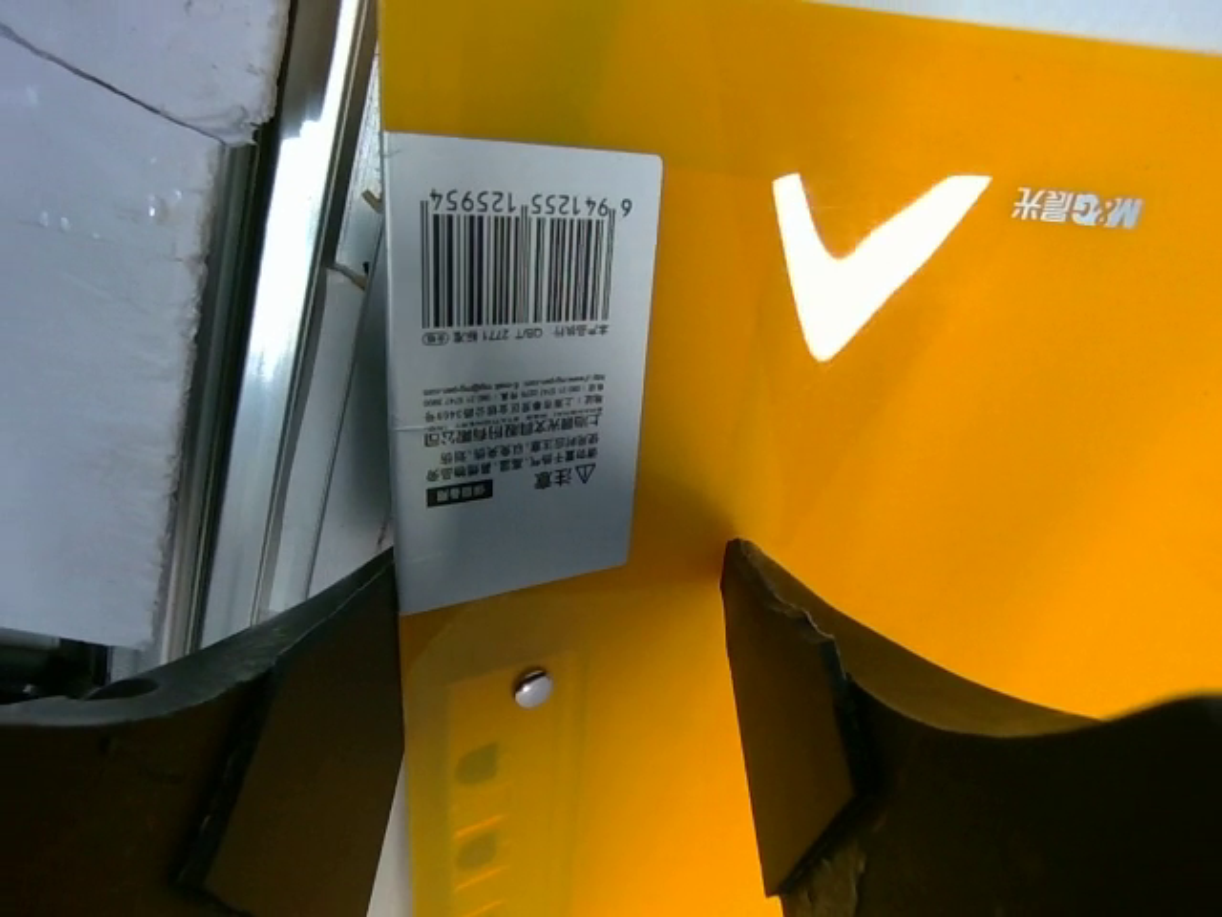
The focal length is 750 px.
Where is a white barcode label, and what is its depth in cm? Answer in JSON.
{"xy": [520, 243], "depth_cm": 10.4}
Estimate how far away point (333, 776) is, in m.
0.090
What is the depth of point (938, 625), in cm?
16.5
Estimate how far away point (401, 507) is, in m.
0.110
